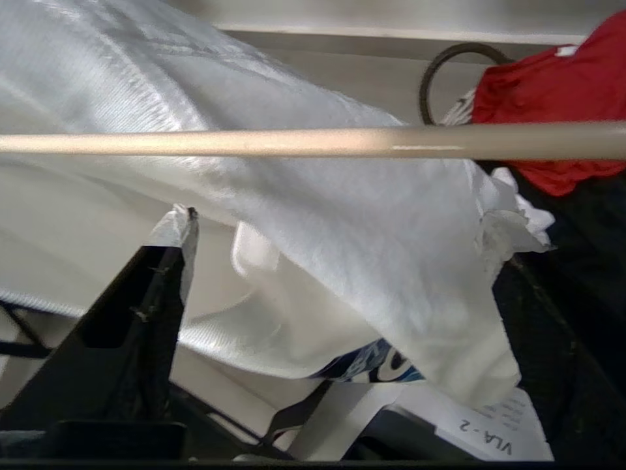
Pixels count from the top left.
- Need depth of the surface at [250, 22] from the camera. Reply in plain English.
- It's 108.5 cm away.
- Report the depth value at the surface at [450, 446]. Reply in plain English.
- About 52.8 cm.
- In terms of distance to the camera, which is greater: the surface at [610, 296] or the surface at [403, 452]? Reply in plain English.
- Farther: the surface at [403, 452]
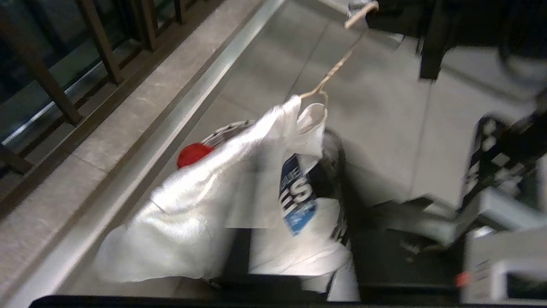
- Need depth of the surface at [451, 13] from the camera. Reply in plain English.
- It's 21.9 cm away.
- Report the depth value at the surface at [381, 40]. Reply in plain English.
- About 145.5 cm.
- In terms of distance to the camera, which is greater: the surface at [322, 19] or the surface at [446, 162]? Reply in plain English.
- Farther: the surface at [322, 19]
